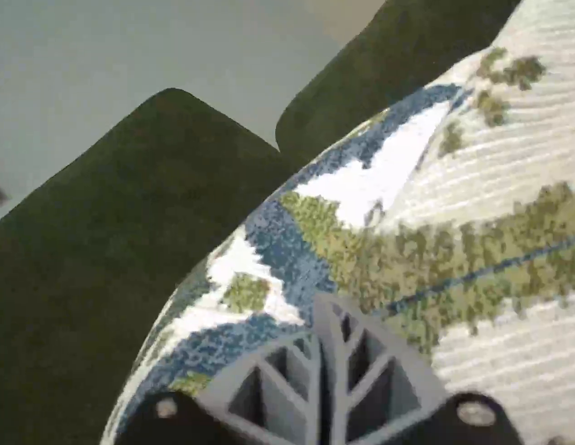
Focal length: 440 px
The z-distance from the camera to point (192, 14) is 127.2 cm.
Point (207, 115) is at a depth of 77.4 cm.
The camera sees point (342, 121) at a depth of 52.0 cm.
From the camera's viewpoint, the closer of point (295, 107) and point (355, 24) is point (295, 107).
